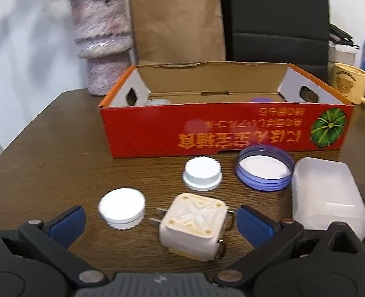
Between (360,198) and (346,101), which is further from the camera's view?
(346,101)

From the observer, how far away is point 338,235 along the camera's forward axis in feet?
0.271

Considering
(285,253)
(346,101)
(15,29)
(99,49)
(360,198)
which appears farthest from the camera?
(15,29)

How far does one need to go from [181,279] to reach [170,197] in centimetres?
17.4

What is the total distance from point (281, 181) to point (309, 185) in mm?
49

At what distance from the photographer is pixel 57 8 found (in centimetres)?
48.2

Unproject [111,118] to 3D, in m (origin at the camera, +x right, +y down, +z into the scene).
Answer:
(-0.080, -0.034, 0.258)

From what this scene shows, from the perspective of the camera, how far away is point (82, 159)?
295 millimetres

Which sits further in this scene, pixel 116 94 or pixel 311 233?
pixel 116 94

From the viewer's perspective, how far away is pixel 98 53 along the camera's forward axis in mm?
440

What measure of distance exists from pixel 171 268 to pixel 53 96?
0.633 metres

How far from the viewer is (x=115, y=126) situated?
0.264m

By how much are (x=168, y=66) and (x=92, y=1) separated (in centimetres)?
21.0

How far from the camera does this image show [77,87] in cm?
60.6

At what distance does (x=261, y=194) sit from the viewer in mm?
230

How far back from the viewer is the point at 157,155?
0.289 m

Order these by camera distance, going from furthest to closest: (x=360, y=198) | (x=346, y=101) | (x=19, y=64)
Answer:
1. (x=19, y=64)
2. (x=346, y=101)
3. (x=360, y=198)

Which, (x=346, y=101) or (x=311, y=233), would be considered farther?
(x=346, y=101)

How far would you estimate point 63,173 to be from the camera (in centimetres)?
27.0

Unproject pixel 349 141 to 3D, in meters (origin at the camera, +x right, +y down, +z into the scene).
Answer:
(0.267, -0.011, 0.310)

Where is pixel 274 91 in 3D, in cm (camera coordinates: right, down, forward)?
(20.0, -12.1, 47.4)

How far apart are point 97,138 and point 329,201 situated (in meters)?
0.311

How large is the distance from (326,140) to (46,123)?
1.545ft
